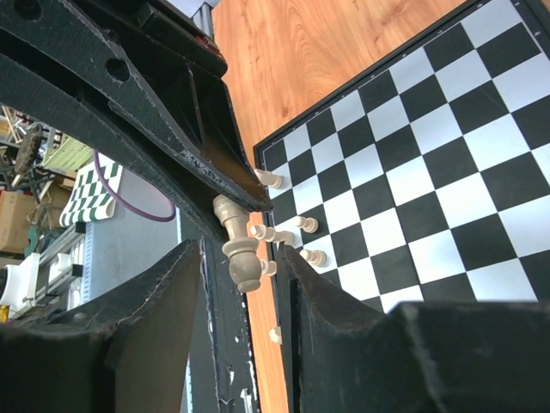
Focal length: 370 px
closer one (the point at (217, 274), the point at (323, 262)) = the point at (323, 262)
range delta the point at (27, 278) minus the point at (478, 230) = 68.6 centimeters
the point at (381, 67) depth estimate = 38.7 centimeters
the point at (346, 298) depth (from camera) = 8.9 centimeters
the point at (2, 195) distance from viewpoint = 316.4 centimeters
